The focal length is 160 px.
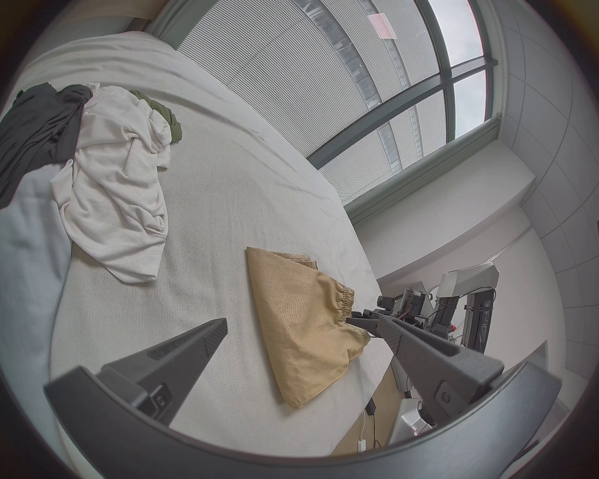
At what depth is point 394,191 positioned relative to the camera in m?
1.655

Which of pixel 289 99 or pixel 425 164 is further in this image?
pixel 425 164

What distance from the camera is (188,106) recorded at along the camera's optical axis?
29.6 cm

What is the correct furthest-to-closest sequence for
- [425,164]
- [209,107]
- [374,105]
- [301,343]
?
1. [425,164]
2. [374,105]
3. [209,107]
4. [301,343]

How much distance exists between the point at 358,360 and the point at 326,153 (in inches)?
55.57

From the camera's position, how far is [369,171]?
60.40 inches

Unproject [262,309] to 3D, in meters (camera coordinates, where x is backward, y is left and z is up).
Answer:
(-0.222, 0.053, -0.103)

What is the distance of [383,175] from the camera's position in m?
1.598

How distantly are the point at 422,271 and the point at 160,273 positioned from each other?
8.726 ft

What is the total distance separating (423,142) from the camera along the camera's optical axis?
1282 millimetres

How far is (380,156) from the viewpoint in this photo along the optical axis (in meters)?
1.390

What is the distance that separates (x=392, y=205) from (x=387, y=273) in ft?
2.767

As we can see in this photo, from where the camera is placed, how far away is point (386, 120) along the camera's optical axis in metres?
1.049

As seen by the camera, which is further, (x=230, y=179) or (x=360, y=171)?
(x=360, y=171)

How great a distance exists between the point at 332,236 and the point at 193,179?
1.866ft

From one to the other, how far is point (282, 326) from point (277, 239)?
7.85 inches

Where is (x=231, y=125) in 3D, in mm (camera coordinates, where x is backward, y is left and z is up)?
(-438, 221, 373)

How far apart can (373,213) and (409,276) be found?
108.8 cm

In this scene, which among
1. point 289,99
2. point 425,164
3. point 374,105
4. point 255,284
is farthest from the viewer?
point 425,164

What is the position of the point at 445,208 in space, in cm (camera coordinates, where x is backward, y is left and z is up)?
(-147.8, -172.2, 36.6)

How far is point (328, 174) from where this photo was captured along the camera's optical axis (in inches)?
58.43

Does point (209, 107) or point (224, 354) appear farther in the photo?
point (209, 107)

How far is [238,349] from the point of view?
0.177m
